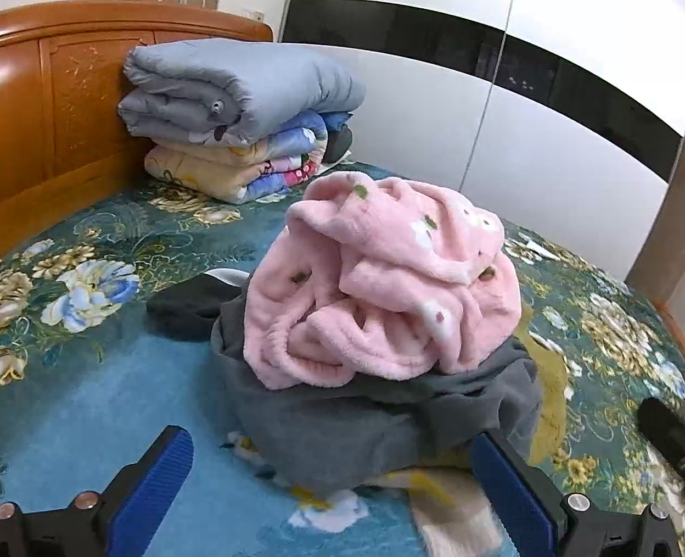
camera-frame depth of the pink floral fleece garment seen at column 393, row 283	23.4 cm.
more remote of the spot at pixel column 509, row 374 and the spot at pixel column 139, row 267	The spot at pixel column 139, row 267.
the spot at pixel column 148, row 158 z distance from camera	84.0 cm.
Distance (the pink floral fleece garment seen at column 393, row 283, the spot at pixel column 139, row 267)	52.2 cm.
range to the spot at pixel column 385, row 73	129.4 cm.
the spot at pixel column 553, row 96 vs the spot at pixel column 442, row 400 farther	The spot at pixel column 553, row 96.
